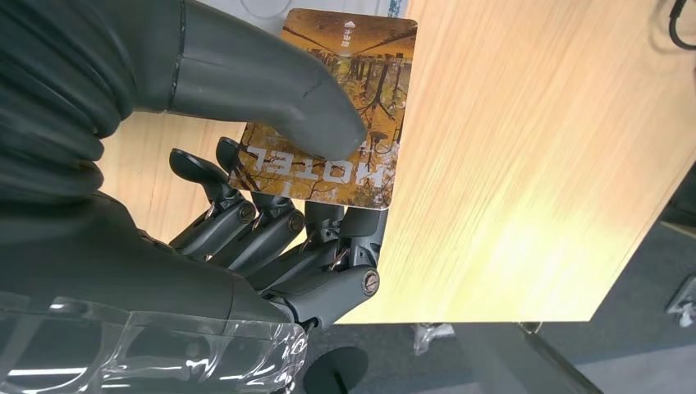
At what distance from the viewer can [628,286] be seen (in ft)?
7.768

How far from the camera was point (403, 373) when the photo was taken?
171.5 centimetres

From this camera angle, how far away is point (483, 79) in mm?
281

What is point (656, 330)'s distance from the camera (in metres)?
2.779

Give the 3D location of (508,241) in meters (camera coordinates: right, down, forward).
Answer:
(0.165, 0.047, 0.377)

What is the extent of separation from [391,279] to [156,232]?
19.8cm

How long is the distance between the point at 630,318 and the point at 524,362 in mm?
1869

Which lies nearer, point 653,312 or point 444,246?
point 444,246

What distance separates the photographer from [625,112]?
35.5 cm

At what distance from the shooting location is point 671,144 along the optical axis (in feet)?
1.335

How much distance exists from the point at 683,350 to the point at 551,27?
4.204m

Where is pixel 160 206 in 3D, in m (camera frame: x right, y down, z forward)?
(-0.123, 0.007, 0.238)

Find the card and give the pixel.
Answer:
[378, 115]

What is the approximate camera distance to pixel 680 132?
402 mm

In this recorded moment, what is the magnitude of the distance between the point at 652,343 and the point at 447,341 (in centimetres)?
227.0

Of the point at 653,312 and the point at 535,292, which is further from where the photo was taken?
the point at 653,312

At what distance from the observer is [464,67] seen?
27.1cm

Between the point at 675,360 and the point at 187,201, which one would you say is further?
the point at 675,360
